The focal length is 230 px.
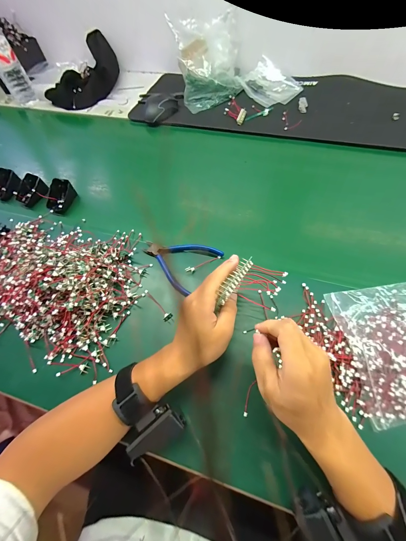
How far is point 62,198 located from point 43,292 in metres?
0.267

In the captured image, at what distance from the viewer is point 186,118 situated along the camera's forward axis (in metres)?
0.658

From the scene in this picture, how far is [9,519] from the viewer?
0.721 ft

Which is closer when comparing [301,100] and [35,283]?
[35,283]

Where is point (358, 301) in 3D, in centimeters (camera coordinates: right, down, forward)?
(22.6, 4.6, 33.9)

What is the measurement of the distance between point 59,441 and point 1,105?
1.066m

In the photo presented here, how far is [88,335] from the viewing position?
0.356 metres

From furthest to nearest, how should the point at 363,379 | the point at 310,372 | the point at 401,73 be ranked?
the point at 401,73 > the point at 363,379 > the point at 310,372

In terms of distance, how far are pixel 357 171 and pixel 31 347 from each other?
77.2 cm

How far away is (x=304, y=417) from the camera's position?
21.8 centimetres

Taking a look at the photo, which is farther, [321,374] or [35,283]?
[35,283]

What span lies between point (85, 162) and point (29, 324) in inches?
34.09

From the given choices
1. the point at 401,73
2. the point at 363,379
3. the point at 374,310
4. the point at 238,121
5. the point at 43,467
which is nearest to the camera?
the point at 43,467

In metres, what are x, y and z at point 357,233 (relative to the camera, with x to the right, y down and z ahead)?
(0.396, -0.095, 0.596)

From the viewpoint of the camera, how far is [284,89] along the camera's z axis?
2.293 ft

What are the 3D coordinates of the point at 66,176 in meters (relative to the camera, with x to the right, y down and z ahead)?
(-0.599, -0.410, 1.021)

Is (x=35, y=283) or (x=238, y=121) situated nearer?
(x=35, y=283)

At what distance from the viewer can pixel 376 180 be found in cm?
55.8

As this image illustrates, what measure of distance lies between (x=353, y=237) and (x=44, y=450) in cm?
72.0

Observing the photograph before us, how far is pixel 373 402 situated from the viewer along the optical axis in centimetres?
29.4

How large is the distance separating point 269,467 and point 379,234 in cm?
55.5

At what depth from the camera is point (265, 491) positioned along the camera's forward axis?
10.64 inches

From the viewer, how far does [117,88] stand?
2.603 ft
